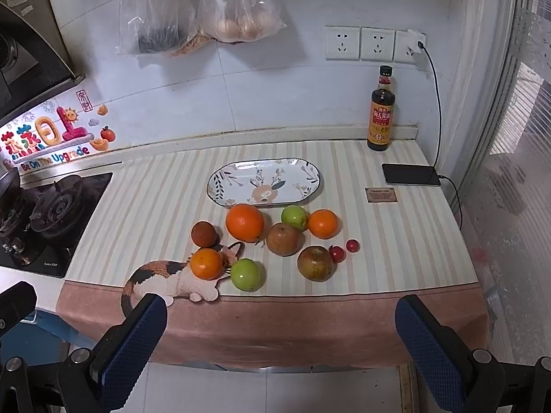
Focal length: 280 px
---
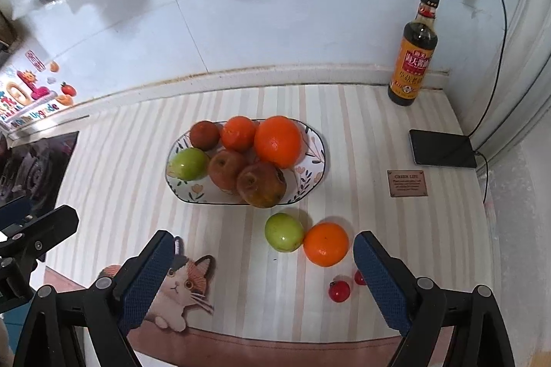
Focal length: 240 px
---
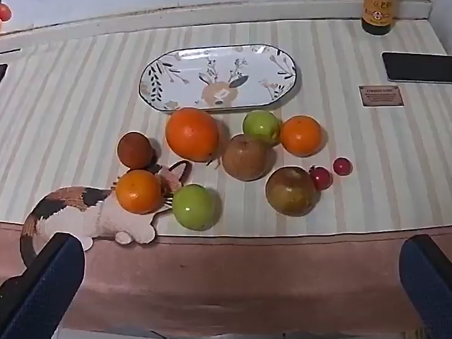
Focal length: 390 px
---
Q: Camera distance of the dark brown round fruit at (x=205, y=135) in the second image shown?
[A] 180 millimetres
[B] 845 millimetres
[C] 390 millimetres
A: C
